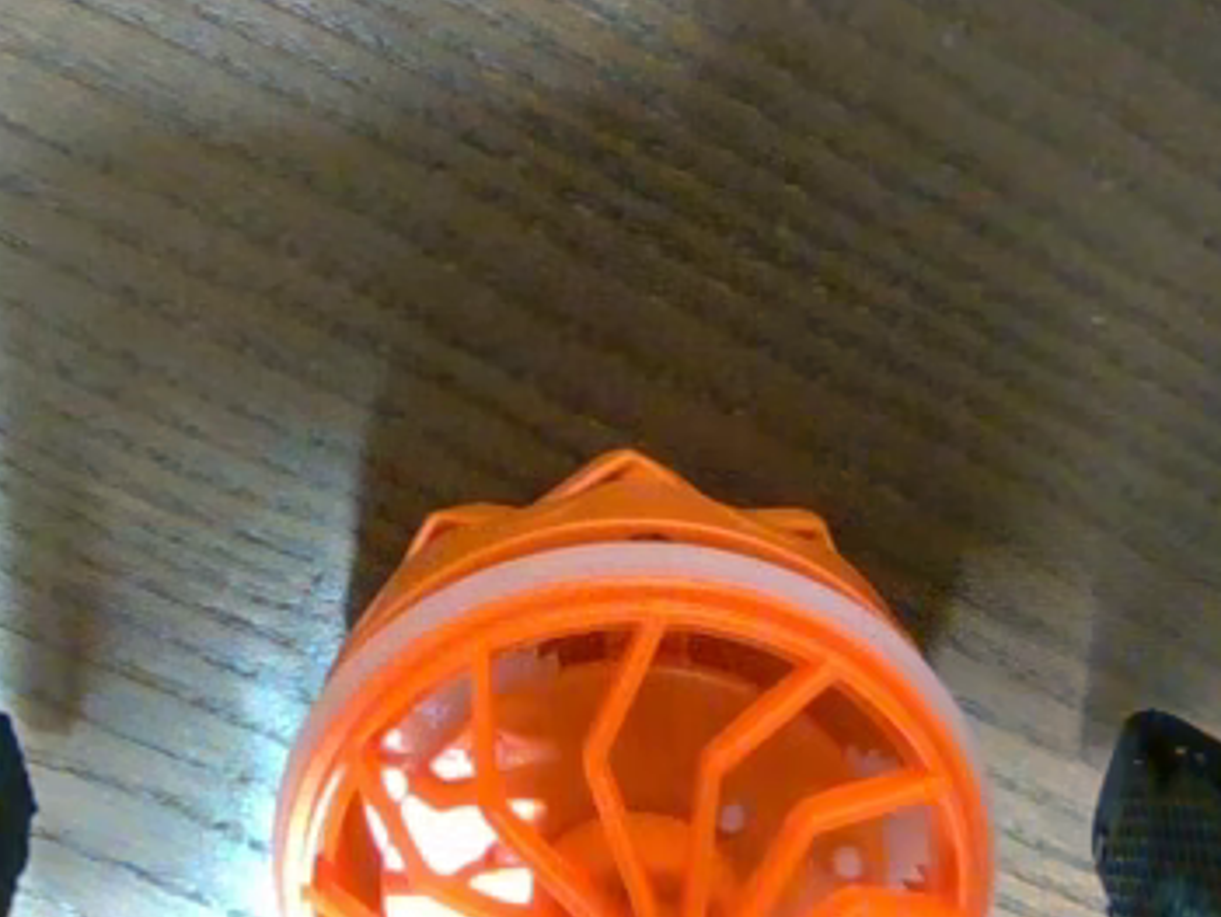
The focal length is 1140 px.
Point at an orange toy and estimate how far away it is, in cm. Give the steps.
Position in the image: (629, 796)
Edge pixels: (305, 726), (964, 726)
Size in the image = 964 − 305 = 659 px
Actual size ≈ 4.5 cm
Distance = focal length × actual size / size in the image = 1140 × 4.5 / 659 = 7.8 cm
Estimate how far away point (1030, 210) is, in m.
0.089
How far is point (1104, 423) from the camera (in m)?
0.094
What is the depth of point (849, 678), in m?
0.074
